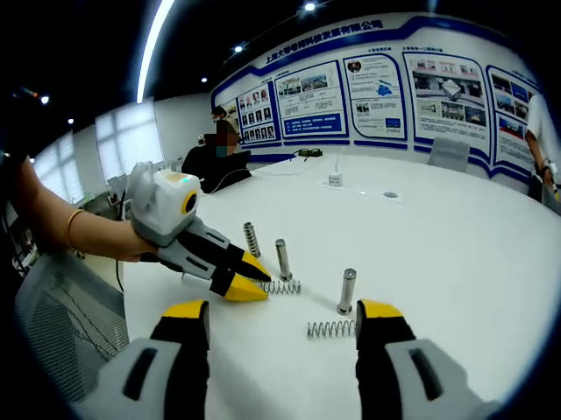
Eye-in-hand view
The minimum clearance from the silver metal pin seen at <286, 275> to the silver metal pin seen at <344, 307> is 7.6 cm.
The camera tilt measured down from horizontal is 24 degrees.
